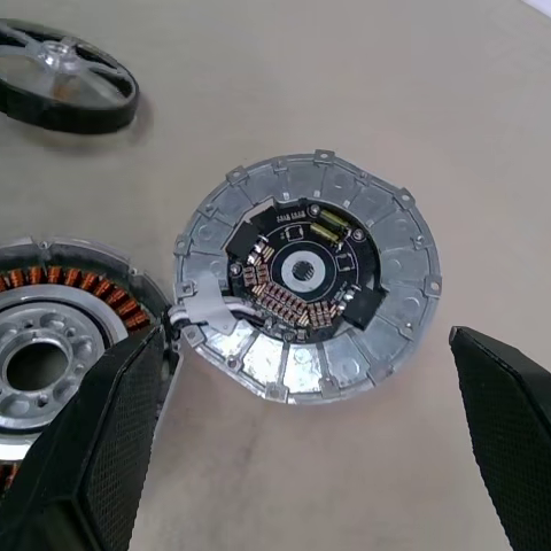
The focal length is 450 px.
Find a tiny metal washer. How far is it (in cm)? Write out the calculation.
Location: (305, 238)
Edges: (191, 219), (419, 337)
Apparent span = √((419 - 191)² + (337 - 219)²) = 257 px
True span ≈ 8.9 cm
Depth = focal length × true span / apparent span = 450 × 8.9 / 257 = 15.6 cm
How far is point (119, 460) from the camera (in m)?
0.074
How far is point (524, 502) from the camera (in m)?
0.073
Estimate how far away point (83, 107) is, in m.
0.229
